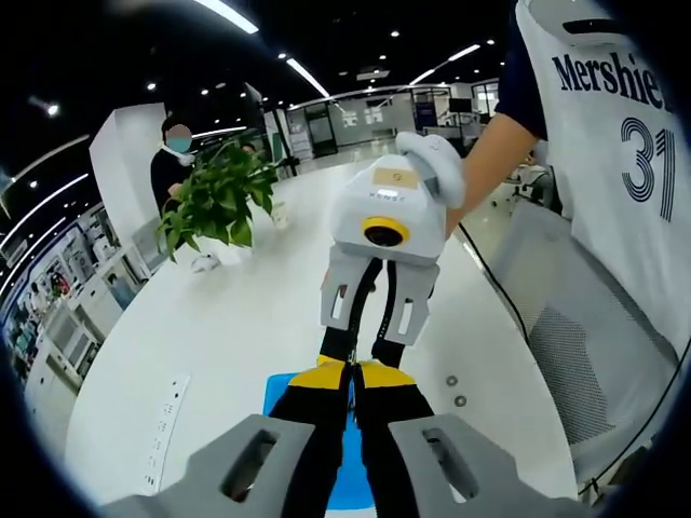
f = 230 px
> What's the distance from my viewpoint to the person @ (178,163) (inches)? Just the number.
40.0
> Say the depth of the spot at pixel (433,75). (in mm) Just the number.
4111
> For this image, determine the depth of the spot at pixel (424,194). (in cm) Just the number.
11.4
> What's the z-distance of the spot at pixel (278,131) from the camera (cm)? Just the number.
151.9
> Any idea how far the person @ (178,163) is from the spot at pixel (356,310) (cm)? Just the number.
149.6
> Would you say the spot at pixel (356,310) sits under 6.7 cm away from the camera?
No
